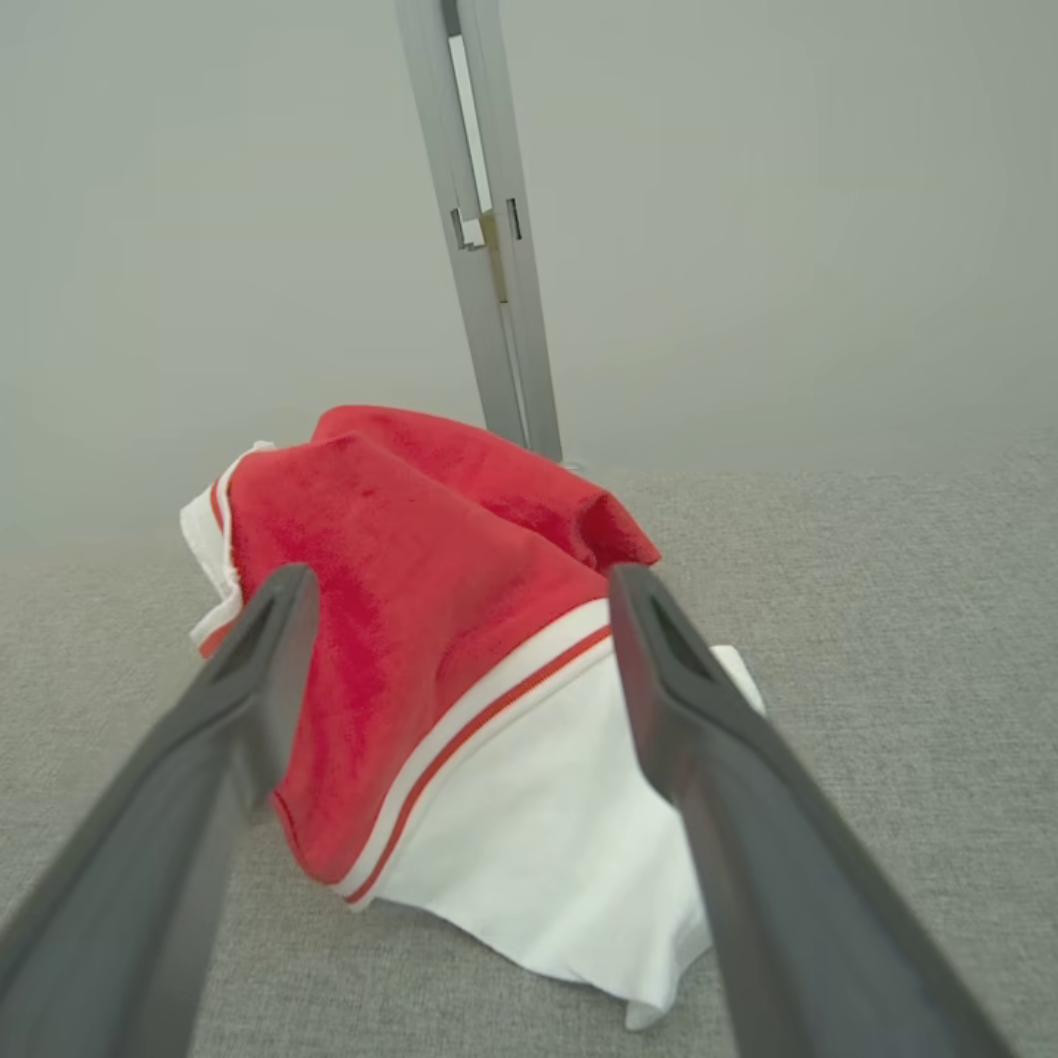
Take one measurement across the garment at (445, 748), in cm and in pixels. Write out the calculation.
Actual span: about 17.5 cm
Edge pixels: (400, 410), (471, 934)
Span in the image = sqrt((471 - 400)^2 + (934 - 410)^2) = 529 px
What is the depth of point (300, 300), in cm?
72.6
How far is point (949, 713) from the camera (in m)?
0.231
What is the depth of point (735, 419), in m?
0.700
